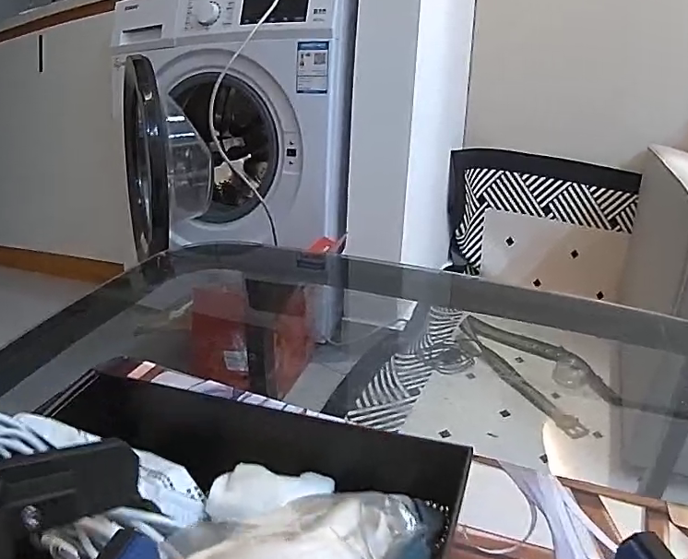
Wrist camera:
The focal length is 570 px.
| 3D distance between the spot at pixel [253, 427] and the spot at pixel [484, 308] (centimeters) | 35 |
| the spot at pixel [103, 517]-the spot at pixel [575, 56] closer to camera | spot at pixel [103, 517] |
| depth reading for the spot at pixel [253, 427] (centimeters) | 22 |
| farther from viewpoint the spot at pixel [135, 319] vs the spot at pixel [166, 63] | spot at pixel [166, 63] |
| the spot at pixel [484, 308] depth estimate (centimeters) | 52 |
